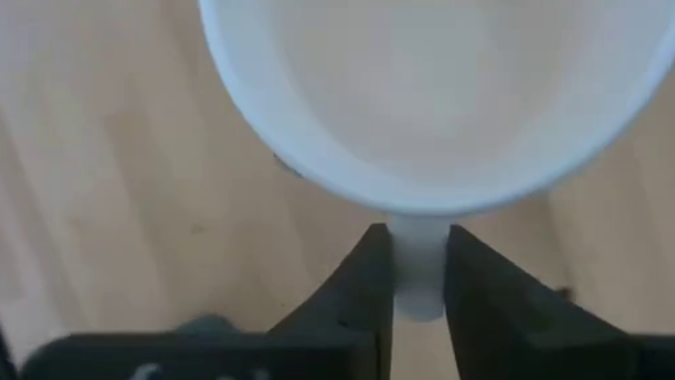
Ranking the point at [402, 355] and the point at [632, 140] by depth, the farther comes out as the point at [402, 355].
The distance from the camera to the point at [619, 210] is 21.0 cm.
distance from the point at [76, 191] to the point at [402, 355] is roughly 33.8 cm
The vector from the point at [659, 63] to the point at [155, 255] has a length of 42.0 cm.
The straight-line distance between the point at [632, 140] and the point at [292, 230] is 27.1 cm.
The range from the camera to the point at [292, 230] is 39.2 cm.
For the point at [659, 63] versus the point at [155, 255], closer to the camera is the point at [659, 63].
